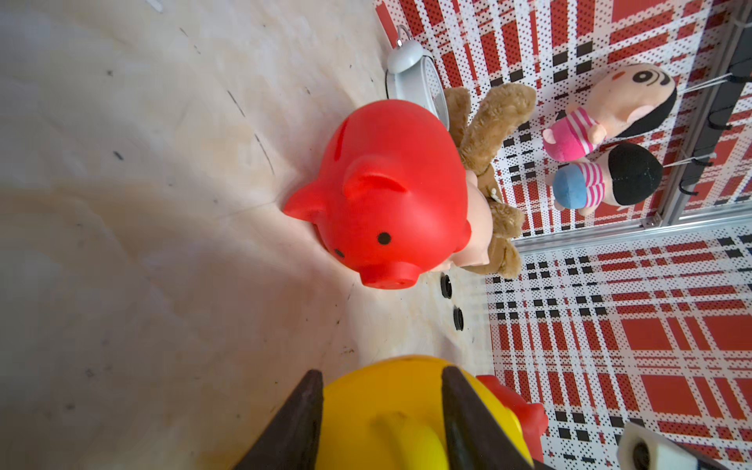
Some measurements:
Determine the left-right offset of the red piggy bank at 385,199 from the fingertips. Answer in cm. Right: 0.3 centimeters.
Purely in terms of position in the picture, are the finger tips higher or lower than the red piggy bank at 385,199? Lower.
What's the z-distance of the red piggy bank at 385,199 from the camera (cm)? 13.5 centimeters.
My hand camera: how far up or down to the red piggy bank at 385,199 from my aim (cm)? Up: 4.1 centimeters.
